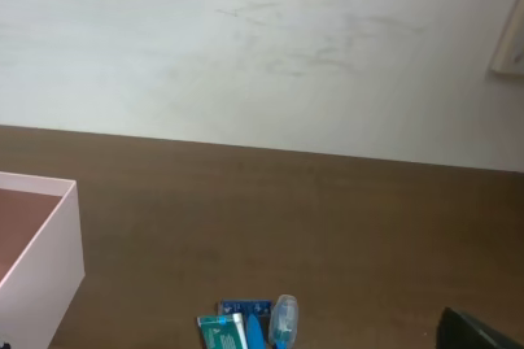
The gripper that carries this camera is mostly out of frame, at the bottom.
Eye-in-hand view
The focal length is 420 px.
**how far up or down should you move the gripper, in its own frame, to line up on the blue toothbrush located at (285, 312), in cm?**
The TCP, moving up or down in the end effector's frame to center on the blue toothbrush located at (285, 312), needs to go 14 cm down.

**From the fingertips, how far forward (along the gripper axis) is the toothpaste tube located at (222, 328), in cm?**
Approx. 16 cm.

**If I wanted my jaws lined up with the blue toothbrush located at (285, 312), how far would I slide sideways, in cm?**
6 cm right, more or less.

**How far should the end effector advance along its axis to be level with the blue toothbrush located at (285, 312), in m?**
The blue toothbrush located at (285, 312) is 0.17 m ahead.

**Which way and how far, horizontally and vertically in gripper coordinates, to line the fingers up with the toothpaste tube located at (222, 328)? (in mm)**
The alignment correction needed for the toothpaste tube located at (222, 328) in the tool frame is 15 mm right and 150 mm down.

